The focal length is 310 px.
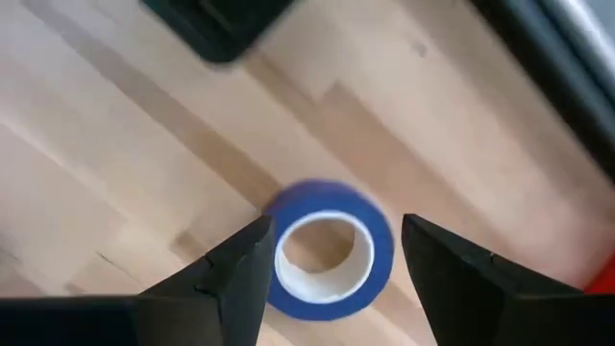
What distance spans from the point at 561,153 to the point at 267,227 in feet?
0.540

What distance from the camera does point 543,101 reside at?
6.23 inches

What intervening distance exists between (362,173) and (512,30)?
0.315ft

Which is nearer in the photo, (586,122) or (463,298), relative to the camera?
(463,298)

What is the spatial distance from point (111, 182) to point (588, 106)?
0.226 meters

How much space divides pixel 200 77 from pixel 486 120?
140mm

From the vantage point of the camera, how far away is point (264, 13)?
0.087 metres

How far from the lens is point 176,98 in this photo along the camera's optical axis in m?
0.137

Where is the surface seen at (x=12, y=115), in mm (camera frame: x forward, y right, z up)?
(130, -127, 25)

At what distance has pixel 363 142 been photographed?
0.494ft

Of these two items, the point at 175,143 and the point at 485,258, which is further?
the point at 175,143

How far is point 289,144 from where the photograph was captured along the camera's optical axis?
14.7cm

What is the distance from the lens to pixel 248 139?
0.472 ft

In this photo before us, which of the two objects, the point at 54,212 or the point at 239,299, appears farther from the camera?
the point at 54,212

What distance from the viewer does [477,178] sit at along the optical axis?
0.161m

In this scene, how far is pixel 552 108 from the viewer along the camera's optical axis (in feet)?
0.523

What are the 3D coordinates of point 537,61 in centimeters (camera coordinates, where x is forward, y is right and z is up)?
(14.8, 10.7, 5.5)
